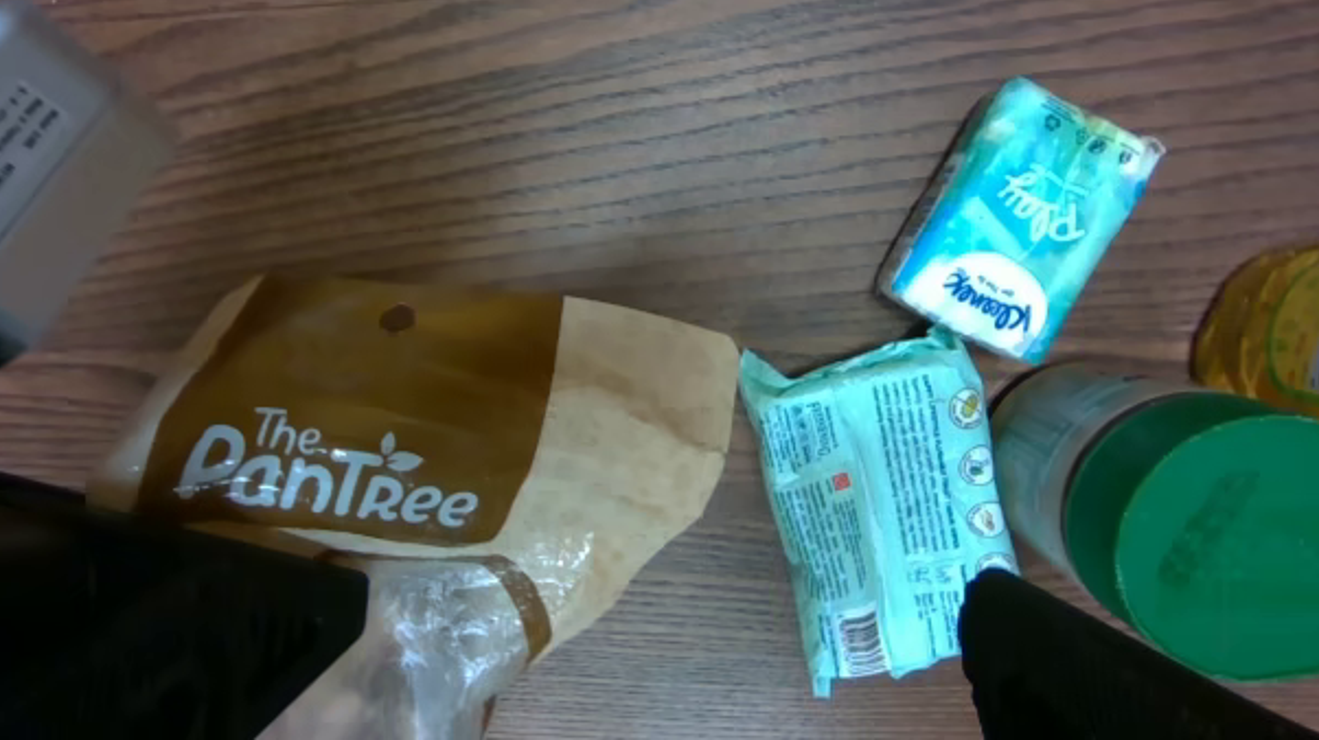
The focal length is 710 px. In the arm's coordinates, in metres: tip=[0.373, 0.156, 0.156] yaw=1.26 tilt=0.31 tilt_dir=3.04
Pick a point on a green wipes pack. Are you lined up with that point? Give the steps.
Green wipes pack: pixel (870, 425)
Going straight down, the gripper lands at: (654, 383)
Offset right in the picture ≈ 0.069 m
Offset up in the picture ≈ -0.006 m
Picture right, in the arm's axes = (cos(yaw), sin(yaw)) = (cos(1.26), sin(1.26)) = (0.306, 0.952)
Picture up, in the arm's axes = (-sin(yaw), cos(yaw)) = (-0.952, 0.306)
Move = offset right * picture right + offset up * picture up = 0.069 * (0.306, 0.952) + (-0.006) * (-0.952, 0.306) = (0.027, 0.064) m
New position = tip + move = (0.373, 0.156) + (0.027, 0.064) = (0.400, 0.220) m
Distance to move = sqrt(0.027^2 + 0.064^2) = 0.069 m
Lined up (within 0.02 m)? 0.069 >= 0.02, so no
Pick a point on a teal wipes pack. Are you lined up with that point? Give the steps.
Teal wipes pack: pixel (1019, 213)
Going straight down, the gripper lands at: (654, 383)
Offset right in the picture ≈ 0.110 m
Offset up in the picture ≈ 0.060 m
Picture right, in the arm's axes = (cos(yaw), sin(yaw)) = (cos(1.26), sin(1.26)) = (0.306, 0.952)
Picture up, in the arm's axes = (-sin(yaw), cos(yaw)) = (-0.952, 0.306)
Move = offset right * picture right + offset up * picture up = 0.110 * (0.306, 0.952) + 0.060 * (-0.952, 0.306) = (-0.023, 0.123) m
New position = tip + move = (0.373, 0.156) + (-0.023, 0.123) = (0.350, 0.279) m
Distance to move = sqrt((-0.023)^2 + 0.123^2) = 0.125 m
Lined up (within 0.02 m)? 0.125 >= 0.02, so no
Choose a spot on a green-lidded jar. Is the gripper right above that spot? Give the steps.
Green-lidded jar: pixel (1162, 476)
Going straight down, the gripper lands at: (654, 383)
Offset right in the picture ≈ 0.121 m
Offset up in the picture ≈ -0.004 m
Picture right, in the arm's axes = (cos(yaw), sin(yaw)) = (cos(1.26), sin(1.26)) = (0.306, 0.952)
Picture up, in the arm's axes = (-sin(yaw), cos(yaw)) = (-0.952, 0.306)
Move = offset right * picture right + offset up * picture up = 0.121 * (0.306, 0.952) + (-0.004) * (-0.952, 0.306) = (0.041, 0.114) m
New position = tip + move = (0.373, 0.156) + (0.041, 0.114) = (0.414, 0.270) m
Distance to move = sqrt(0.041^2 + 0.114^2) = 0.121 m
Lined up (within 0.02 m)? 0.121 >= 0.02, so no
